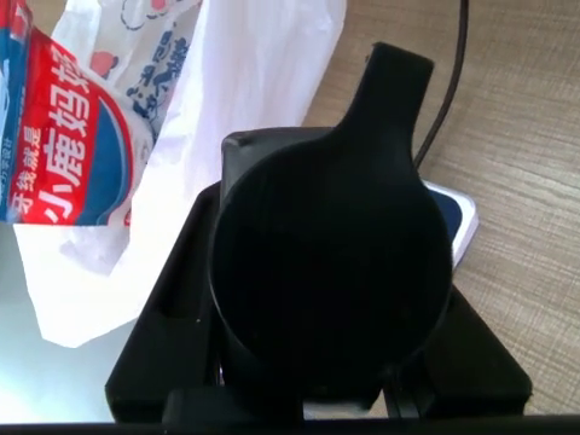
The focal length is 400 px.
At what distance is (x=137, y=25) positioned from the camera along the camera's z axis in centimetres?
36.4

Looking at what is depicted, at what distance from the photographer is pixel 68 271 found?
0.295 m

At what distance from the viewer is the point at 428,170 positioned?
10.68 inches

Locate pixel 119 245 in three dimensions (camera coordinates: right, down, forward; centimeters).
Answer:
(-15.4, 2.5, 34.2)

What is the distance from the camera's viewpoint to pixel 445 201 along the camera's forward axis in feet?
0.765

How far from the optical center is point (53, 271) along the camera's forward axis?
0.286 meters

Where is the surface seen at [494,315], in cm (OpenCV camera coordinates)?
(12.0, 5.8, 24.3)

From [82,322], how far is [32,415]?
1610 mm

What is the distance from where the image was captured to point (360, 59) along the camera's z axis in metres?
0.296

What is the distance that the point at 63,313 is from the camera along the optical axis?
25.9 centimetres

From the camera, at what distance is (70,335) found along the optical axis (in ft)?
0.827

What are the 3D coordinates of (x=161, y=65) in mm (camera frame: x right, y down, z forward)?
(-126, -148, 372)

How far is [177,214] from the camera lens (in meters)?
0.245
